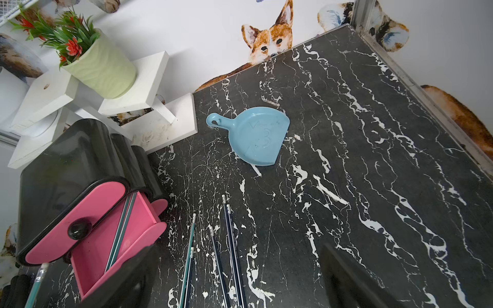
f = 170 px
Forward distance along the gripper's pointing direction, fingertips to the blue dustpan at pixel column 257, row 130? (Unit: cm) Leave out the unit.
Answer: 34.9
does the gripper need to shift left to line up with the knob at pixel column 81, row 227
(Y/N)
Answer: Y
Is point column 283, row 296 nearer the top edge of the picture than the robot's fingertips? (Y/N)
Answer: N
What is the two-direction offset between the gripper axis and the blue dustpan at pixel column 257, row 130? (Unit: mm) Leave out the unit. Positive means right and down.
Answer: [+42, +49]
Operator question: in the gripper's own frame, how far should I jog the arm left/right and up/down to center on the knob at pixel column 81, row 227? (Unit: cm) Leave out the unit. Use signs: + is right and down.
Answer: [-26.0, +13.5]
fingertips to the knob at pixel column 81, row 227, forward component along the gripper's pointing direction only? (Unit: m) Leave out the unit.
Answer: 0.139
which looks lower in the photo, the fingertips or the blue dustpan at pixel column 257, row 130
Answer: the fingertips
